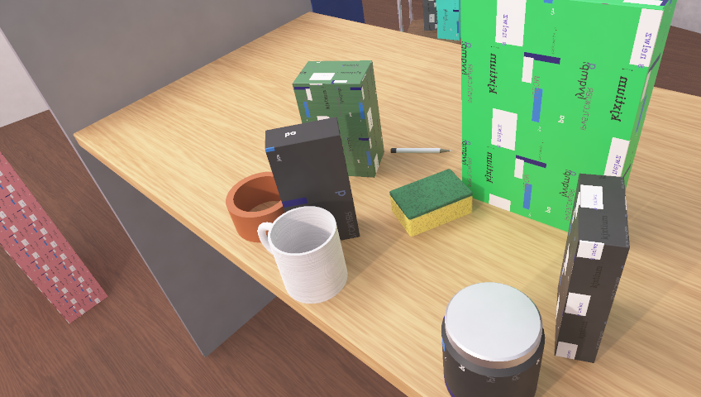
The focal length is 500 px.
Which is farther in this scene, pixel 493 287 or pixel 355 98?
pixel 355 98

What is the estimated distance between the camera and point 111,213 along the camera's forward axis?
7.136 feet

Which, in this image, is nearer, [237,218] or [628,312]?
[628,312]

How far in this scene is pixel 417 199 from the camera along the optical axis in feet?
2.144

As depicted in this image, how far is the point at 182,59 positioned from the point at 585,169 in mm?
906

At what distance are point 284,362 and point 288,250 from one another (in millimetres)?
969

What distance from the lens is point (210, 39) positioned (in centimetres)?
116.0

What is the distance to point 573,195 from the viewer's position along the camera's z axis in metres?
0.583

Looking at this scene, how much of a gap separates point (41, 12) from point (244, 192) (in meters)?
0.546

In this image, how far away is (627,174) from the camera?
0.566 m

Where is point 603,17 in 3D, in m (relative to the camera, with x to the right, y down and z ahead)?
(0.227, -0.162, 0.448)

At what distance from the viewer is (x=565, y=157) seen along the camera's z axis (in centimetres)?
56.0

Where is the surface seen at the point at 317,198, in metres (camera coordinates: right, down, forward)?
(-0.041, -0.001, 0.619)

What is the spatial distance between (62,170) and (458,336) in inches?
102.53

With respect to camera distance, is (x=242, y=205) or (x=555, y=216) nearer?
(x=555, y=216)

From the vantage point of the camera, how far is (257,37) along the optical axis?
4.105ft

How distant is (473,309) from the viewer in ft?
1.437
